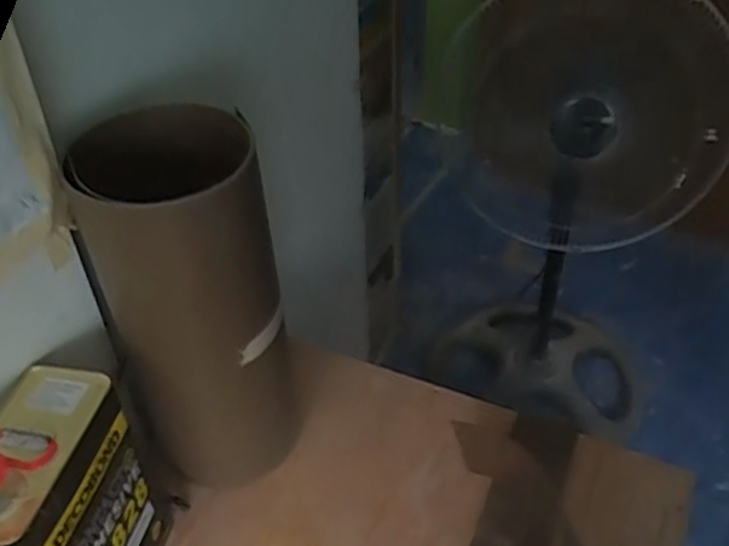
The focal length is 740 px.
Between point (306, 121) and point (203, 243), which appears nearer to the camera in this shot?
point (203, 243)

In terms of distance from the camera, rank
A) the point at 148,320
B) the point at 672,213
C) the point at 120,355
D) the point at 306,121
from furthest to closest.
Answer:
the point at 306,121 > the point at 672,213 > the point at 120,355 > the point at 148,320

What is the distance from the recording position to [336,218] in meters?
1.466

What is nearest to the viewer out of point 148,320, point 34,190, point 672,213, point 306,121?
point 34,190

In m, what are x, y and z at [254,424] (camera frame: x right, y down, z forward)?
(-0.122, 0.168, 0.815)

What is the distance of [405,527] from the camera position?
0.810m

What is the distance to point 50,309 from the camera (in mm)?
681

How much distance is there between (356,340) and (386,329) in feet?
0.258

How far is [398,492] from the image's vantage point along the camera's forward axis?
837mm

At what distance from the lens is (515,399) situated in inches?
66.90

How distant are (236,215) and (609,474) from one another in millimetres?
498

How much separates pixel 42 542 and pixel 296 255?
1006mm

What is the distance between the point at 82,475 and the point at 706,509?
1.291 m

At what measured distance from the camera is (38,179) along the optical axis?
620 mm

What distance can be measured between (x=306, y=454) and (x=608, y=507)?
0.337 meters

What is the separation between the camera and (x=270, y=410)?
82.3 centimetres

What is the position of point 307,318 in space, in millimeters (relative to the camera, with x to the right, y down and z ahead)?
(-130, 104, 1685)

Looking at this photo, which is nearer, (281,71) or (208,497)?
(208,497)

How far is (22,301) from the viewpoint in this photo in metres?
0.647

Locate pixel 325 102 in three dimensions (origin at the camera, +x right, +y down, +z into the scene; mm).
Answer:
(-68, -300, 1288)

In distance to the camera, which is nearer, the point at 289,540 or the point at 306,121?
the point at 289,540

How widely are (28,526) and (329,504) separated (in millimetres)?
354

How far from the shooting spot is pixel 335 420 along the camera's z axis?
88.2cm
